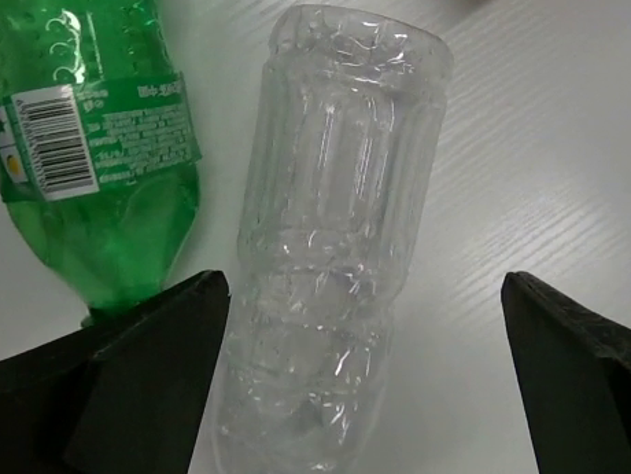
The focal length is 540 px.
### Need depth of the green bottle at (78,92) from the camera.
About 150 mm

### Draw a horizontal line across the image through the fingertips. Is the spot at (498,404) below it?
Yes

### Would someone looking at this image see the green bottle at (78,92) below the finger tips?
No

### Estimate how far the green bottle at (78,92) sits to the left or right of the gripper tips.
Left 80 mm

